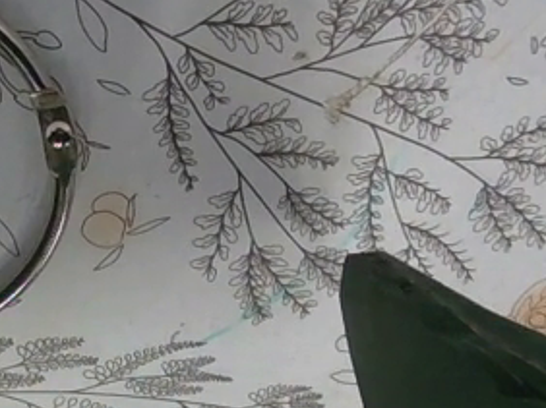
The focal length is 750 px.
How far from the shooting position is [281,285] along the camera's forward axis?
17.5 centimetres

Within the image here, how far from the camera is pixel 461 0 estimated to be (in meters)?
0.15

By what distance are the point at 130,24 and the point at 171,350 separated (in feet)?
0.26

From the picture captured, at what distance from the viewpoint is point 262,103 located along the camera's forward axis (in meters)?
0.15

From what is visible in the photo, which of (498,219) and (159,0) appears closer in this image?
(159,0)

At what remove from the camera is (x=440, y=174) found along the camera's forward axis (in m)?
0.17

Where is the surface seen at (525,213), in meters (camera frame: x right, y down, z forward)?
(0.057, 0.002, 0.186)

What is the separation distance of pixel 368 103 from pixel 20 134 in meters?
0.07

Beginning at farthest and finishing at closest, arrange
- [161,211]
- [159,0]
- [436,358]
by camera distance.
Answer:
[161,211] > [159,0] > [436,358]

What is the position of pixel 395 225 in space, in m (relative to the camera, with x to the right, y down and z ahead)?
(0.027, 0.005, 0.177)

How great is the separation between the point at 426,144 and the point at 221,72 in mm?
49

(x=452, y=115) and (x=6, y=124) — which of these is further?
(x=452, y=115)

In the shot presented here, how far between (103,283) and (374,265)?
59 millimetres

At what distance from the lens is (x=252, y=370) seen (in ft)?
0.61

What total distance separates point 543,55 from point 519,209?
0.04 m

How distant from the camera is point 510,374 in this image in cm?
9.2

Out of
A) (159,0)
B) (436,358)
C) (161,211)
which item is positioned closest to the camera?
(436,358)

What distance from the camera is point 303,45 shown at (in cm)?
14.9

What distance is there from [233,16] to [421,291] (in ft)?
0.20

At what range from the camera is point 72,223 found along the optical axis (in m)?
0.15

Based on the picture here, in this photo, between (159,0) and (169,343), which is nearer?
(159,0)

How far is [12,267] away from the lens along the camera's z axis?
0.15 metres

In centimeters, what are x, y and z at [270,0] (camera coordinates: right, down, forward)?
(-0.1, -3.9, 14.3)
